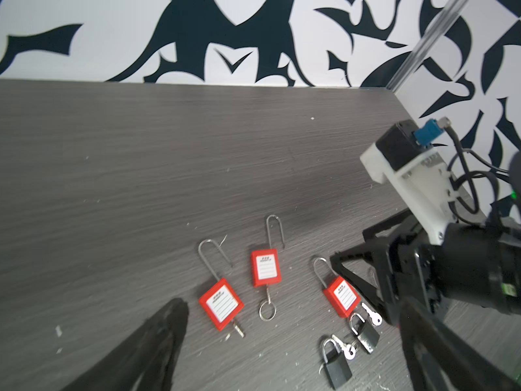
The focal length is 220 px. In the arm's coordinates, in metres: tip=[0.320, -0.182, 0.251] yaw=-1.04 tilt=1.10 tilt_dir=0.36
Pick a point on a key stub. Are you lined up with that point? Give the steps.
Key stub: pixel (238, 330)
Where the gripper would land, going straight down: (229, 338)
Error right in the image ≈ 0.008 m
Error up in the image ≈ 0.008 m
Image right, in the arm's axes = (cos(yaw), sin(yaw)) = (cos(-1.04), sin(-1.04)) = (0.506, -0.862)
Image up, in the arm's axes = (-sin(yaw), cos(yaw)) = (0.862, 0.506)
Move = error right * image right + error up * image up = 0.008 * (0.506, -0.862) + 0.008 * (0.862, 0.506) = (0.011, -0.003) m
Target = tip + move = (0.320, -0.182) + (0.011, -0.003) = (0.331, -0.185) m
Length of the move = sqrt(0.011^2 + (-0.003)^2) = 0.011 m
Lined up (within 0.02 m)? 0.011 < 0.02, so yes
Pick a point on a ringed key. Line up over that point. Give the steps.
Ringed key: pixel (267, 310)
Where the gripper would land, going straight down: (229, 338)
Error right in the image ≈ 0.048 m
Error up in the image ≈ 0.032 m
Image right, in the arm's axes = (cos(yaw), sin(yaw)) = (cos(-1.04), sin(-1.04)) = (0.506, -0.862)
Image up, in the arm's axes = (-sin(yaw), cos(yaw)) = (0.862, 0.506)
Move = error right * image right + error up * image up = 0.048 * (0.506, -0.862) + 0.032 * (0.862, 0.506) = (0.052, -0.025) m
Target = tip + move = (0.320, -0.182) + (0.052, -0.025) = (0.372, -0.207) m
Length of the move = sqrt(0.052^2 + (-0.025)^2) = 0.058 m
Lined up before moving (within 0.02 m)? 0.058 >= 0.02, so no
